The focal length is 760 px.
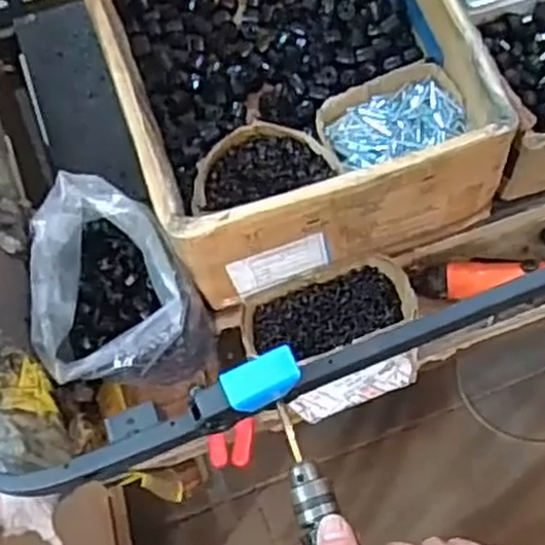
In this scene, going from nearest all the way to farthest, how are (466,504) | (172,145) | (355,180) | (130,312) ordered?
(355,180), (130,312), (172,145), (466,504)

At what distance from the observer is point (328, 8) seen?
37.72 inches

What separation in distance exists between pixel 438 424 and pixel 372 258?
68.4 centimetres

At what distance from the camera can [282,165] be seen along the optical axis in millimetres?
839

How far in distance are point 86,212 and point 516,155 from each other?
435mm

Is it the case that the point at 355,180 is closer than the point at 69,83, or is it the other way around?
the point at 355,180

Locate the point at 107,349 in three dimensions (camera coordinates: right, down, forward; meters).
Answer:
(-0.148, 0.072, 0.725)

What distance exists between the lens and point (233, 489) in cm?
145.7

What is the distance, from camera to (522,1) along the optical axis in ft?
2.945

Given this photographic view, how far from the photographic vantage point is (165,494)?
0.859 m

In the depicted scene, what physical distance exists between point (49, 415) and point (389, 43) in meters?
0.573

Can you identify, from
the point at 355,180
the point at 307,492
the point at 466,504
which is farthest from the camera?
the point at 466,504

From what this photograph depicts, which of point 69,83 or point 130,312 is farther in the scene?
point 69,83

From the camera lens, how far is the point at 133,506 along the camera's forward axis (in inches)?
54.21

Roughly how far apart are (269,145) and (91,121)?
295mm

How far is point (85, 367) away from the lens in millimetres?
718

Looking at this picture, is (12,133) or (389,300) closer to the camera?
(389,300)

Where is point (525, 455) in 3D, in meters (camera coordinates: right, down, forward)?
(0.474, 0.342, 1.348)

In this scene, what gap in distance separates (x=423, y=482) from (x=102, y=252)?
2.785 feet

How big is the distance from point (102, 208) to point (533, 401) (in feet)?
3.338

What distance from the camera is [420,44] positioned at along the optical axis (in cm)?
89.9

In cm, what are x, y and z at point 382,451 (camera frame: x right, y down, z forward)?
(21.2, 34.8, 143.0)

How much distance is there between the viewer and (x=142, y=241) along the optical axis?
75.1 centimetres
